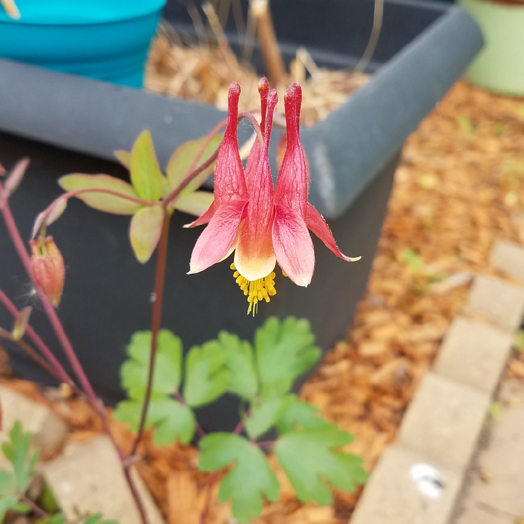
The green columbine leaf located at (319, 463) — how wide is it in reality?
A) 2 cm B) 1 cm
A
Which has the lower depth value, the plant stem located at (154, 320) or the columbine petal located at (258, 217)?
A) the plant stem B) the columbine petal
B
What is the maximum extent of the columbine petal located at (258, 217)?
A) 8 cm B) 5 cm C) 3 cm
C
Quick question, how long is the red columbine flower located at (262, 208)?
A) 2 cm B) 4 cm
B
